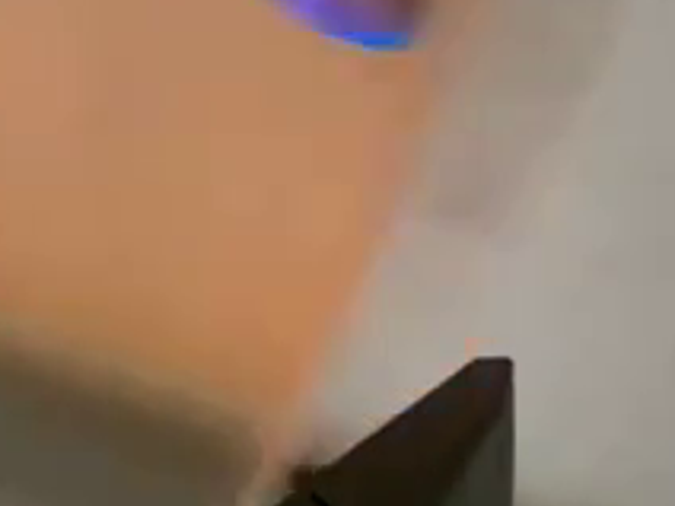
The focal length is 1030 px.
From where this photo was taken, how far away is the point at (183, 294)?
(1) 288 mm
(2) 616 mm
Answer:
(1)
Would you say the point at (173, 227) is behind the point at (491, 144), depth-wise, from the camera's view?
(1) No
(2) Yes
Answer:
(2)
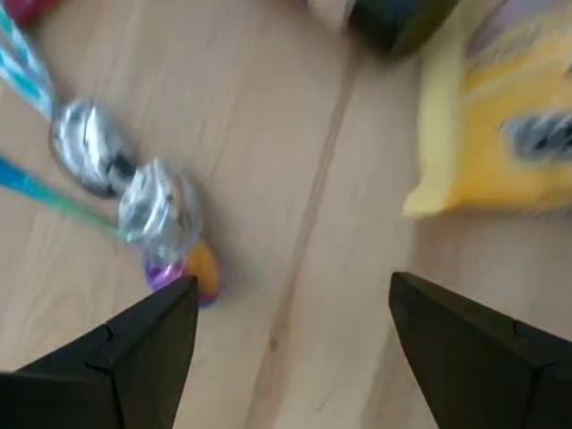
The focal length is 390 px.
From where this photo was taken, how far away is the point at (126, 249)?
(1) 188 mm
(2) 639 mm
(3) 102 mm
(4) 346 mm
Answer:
(1)
